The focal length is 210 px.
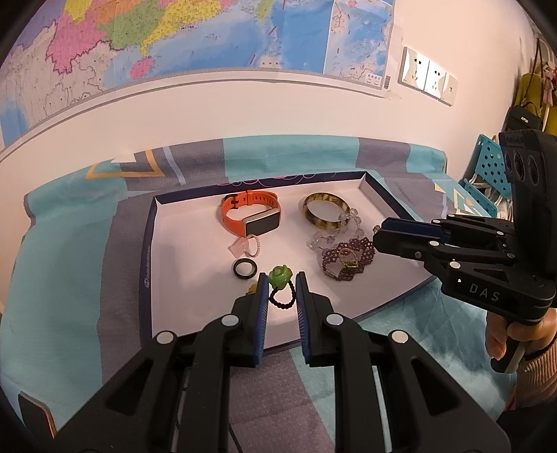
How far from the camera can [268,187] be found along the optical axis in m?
0.265

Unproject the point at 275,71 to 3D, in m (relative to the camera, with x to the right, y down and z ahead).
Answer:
(-0.007, -0.229, 0.260)

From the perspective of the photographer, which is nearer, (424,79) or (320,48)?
(320,48)

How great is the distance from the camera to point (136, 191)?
285 millimetres

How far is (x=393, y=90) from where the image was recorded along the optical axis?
0.328 metres

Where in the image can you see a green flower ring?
(279, 275)

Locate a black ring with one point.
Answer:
(245, 270)

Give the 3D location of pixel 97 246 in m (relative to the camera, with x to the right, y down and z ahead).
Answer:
(-0.221, 0.027, 0.188)

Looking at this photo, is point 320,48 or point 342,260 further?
point 320,48

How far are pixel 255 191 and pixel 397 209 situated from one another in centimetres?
18.8

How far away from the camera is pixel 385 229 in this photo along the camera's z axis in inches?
6.34

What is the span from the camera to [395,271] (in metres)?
0.209

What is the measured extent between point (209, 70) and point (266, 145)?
0.151m

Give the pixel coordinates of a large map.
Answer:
(174,52)

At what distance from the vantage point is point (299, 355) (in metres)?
0.145

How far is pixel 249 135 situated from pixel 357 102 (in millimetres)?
209

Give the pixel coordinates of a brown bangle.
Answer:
[327, 209]

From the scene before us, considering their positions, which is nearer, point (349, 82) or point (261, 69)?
point (261, 69)

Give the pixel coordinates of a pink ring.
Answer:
(245, 246)

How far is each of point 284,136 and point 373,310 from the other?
0.295 m

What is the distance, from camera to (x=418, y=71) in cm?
29.8

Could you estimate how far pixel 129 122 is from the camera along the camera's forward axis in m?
0.233

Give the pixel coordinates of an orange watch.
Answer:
[251, 216]
